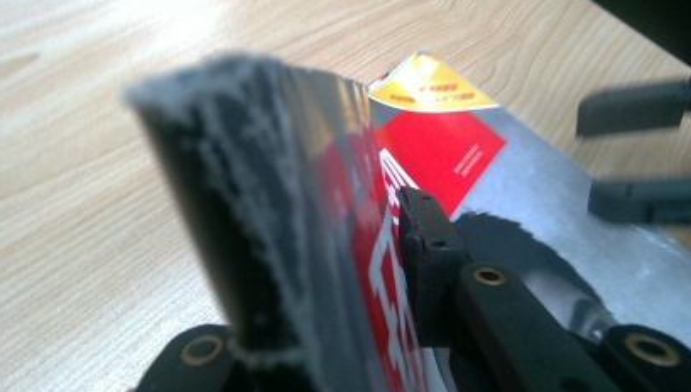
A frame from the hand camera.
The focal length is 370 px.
Is point column 152, row 348 or is point column 110, row 32 the farther one from the camera? Reply in plain English. Farther: point column 110, row 32
Which object, point column 561, row 347 or point column 571, row 179, has more distance to the camera? Reply in plain English. Point column 571, row 179 lies farther out.
Out of point column 136, row 230 and point column 289, row 53, which is closer in? Reply in plain English. It looks like point column 136, row 230 is nearer.
Tell me how far into the scene point column 394, row 132 sits, measured from the camera. Reply in plain English. I'd estimate 0.178 m.
Point column 561, row 347 is how far from point column 136, row 230? Reply in plain English. My estimate is 0.142 m.
Could you work out the distance between point column 110, row 32 and point column 152, row 348? Reply in plain English. Close to 0.150 m.
Taking depth into account, what's the distance between point column 289, row 53 and point column 571, row 179? Reply in plain English. That's roughly 0.161 m.
